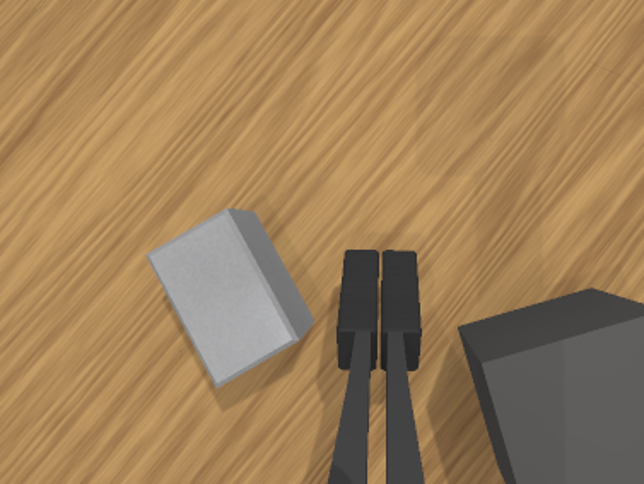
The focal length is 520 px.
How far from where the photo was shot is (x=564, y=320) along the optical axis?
11.2cm

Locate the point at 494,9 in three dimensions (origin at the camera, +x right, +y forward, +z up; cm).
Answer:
(4.9, 13.5, 6.5)

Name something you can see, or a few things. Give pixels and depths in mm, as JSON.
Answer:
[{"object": "block", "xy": [231, 293], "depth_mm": 121}]

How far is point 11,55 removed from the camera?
0.154 meters

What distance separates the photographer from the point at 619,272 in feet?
0.436

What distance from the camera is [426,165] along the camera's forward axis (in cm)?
13.9

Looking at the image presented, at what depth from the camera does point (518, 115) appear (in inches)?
5.33

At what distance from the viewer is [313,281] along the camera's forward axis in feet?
0.474

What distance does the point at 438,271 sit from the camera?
14.0 cm

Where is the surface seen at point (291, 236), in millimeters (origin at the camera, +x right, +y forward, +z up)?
(-8, 145, 2)

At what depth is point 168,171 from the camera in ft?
0.489
